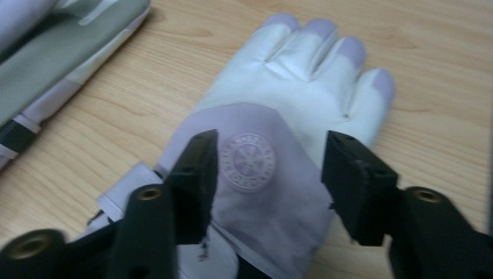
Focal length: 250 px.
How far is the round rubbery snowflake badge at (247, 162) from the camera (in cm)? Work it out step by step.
Physical size ≈ 2.9 cm
Edges: (247, 133), (247, 191)
Apparent size = 191 − 133 = 58 px
Distance = focal length × physical size ÷ apparent size = 250 × 2.9 ÷ 58 = 12.5 cm
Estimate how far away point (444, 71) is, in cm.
20.2
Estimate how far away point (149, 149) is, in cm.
17.3
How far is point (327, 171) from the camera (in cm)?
9.3
